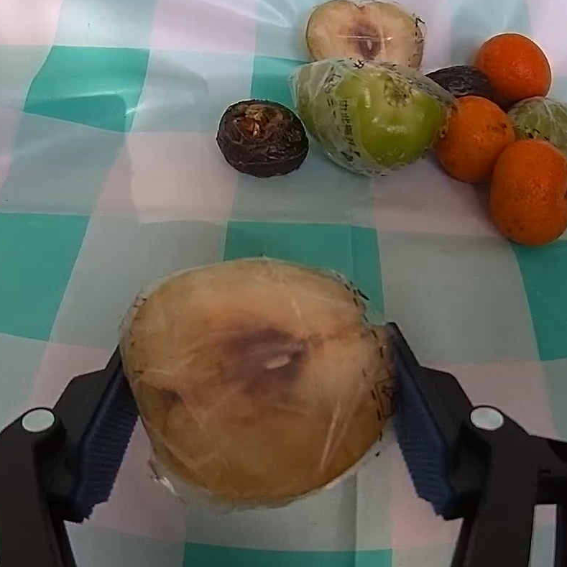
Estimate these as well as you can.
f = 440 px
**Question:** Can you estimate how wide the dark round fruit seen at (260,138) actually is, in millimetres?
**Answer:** About 39 millimetres.

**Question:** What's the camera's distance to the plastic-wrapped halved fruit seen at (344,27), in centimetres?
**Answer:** 21.2 centimetres.

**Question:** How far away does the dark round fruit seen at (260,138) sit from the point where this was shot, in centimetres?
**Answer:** About 17.8 centimetres from the camera.

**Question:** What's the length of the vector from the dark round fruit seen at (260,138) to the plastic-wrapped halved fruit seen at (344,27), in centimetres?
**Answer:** About 8.7 centimetres, straight-line.

